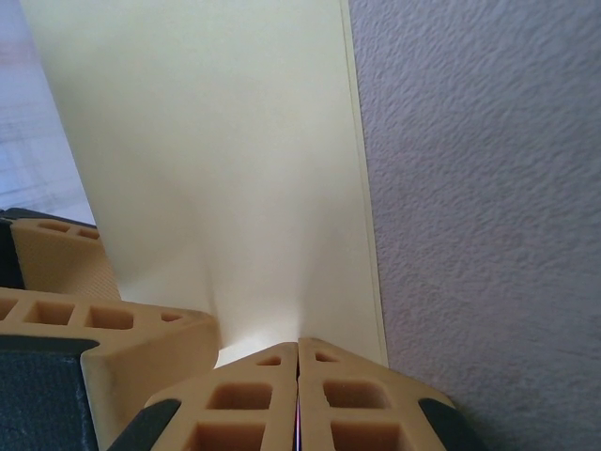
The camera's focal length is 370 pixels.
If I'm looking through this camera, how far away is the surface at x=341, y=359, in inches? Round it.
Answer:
3 in or so.
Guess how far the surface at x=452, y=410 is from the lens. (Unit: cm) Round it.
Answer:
The depth is 6 cm.
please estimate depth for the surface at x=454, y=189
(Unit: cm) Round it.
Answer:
About 5 cm.
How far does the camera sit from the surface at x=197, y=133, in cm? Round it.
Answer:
Close to 8 cm.
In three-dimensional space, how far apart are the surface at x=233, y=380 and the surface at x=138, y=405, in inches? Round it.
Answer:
Straight line: 1 in.
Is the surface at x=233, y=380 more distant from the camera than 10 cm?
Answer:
No.
